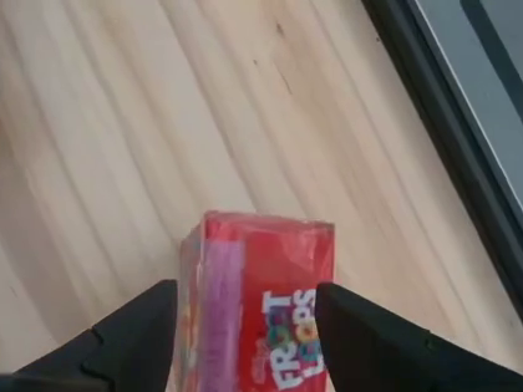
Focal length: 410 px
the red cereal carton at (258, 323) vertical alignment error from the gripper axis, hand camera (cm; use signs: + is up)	-1.2
